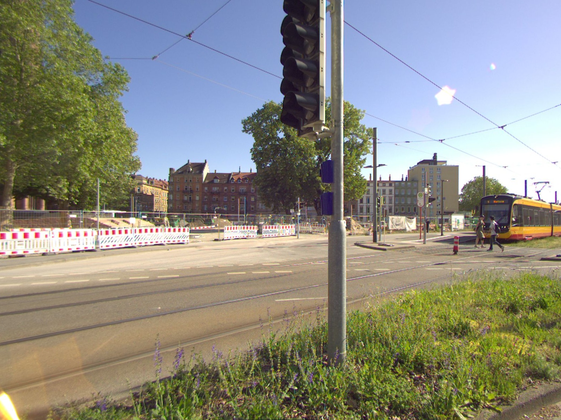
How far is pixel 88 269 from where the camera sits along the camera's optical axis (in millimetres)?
10080

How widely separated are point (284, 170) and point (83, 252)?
36203 millimetres

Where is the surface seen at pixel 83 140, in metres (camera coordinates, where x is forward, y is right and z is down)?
(28.36, -15.97, -5.46)

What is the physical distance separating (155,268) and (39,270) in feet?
11.0

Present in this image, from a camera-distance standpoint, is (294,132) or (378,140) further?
(378,140)

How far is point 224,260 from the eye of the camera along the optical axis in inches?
467

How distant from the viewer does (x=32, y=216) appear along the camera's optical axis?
2153 inches

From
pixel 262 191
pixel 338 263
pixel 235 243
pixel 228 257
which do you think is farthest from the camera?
pixel 262 191

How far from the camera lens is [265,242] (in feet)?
74.0

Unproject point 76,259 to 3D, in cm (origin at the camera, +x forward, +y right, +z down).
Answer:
(1317, -768, 180)

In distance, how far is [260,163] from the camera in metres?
54.6

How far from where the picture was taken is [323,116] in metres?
2.81

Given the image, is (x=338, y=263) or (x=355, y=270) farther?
(x=338, y=263)

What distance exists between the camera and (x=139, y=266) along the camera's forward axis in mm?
10715

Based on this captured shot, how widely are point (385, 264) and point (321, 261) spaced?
206 cm

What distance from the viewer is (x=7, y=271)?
9963 mm

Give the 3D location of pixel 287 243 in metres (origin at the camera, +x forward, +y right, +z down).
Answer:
(20.78, 0.42, 1.94)

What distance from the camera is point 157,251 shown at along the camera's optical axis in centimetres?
1667

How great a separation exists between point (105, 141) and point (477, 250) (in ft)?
99.0

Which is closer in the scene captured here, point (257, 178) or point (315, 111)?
point (315, 111)

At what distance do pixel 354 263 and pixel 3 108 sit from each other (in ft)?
95.1

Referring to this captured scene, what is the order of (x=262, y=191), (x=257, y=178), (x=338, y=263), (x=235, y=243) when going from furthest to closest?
1. (x=257, y=178)
2. (x=262, y=191)
3. (x=235, y=243)
4. (x=338, y=263)

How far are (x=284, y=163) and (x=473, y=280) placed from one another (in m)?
41.8
